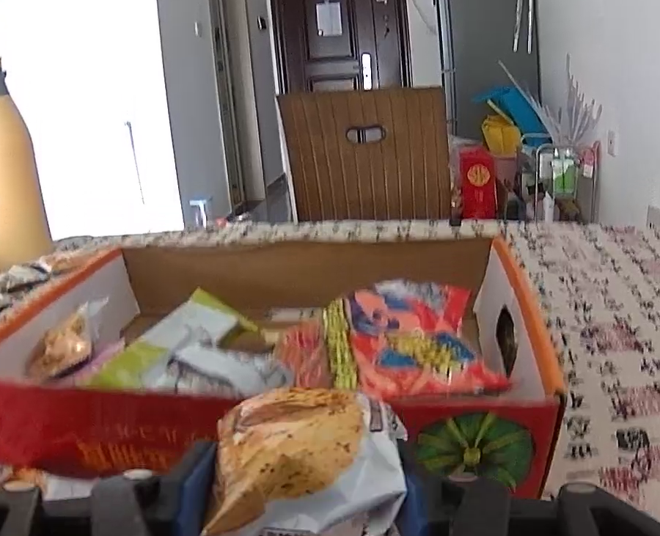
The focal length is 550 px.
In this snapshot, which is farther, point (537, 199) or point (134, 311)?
point (537, 199)

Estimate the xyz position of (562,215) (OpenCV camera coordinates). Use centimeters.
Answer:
(94.3, -22.9, 207.0)

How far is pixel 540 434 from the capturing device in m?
0.212

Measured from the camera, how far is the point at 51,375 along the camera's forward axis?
319 millimetres

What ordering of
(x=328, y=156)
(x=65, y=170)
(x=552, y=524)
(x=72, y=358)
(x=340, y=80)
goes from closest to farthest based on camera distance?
1. (x=552, y=524)
2. (x=72, y=358)
3. (x=328, y=156)
4. (x=65, y=170)
5. (x=340, y=80)

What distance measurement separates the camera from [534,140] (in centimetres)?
252.2

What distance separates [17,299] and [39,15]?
9.413 ft

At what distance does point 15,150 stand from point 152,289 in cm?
38.1

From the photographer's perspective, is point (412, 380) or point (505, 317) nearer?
point (412, 380)

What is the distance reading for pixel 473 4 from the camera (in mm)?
2759

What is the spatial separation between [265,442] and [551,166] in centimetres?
205.1

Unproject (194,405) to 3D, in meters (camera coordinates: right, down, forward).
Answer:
(-0.060, 0.061, 0.231)

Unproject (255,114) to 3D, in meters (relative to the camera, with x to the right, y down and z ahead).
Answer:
(-0.567, -1.205, 4.129)

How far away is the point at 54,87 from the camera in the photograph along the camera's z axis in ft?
9.037

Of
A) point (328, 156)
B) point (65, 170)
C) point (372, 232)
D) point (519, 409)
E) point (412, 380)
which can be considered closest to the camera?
point (519, 409)

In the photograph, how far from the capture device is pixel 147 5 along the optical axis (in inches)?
100.72

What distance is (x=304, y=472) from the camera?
0.117 m

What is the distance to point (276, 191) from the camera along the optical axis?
452.4 cm

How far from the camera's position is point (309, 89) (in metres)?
4.771

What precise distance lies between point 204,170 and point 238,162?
711 mm

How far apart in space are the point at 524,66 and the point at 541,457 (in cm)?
306.9

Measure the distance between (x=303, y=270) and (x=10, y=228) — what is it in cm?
47.7

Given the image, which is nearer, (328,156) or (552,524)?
(552,524)
